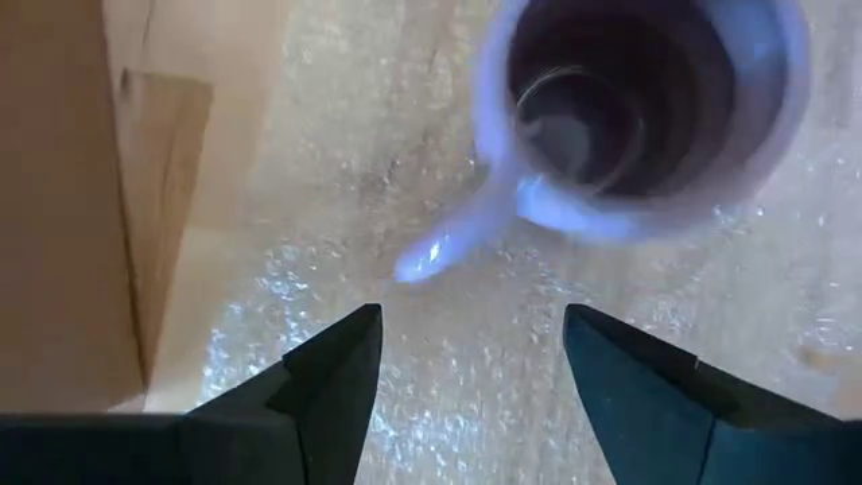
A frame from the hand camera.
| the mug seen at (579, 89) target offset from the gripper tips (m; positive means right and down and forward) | 0.060, -0.055, 0.128 |
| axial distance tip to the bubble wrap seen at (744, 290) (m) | 0.117 |
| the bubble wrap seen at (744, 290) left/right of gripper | right |
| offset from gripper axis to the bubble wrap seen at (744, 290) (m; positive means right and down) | 0.158, 0.047 |
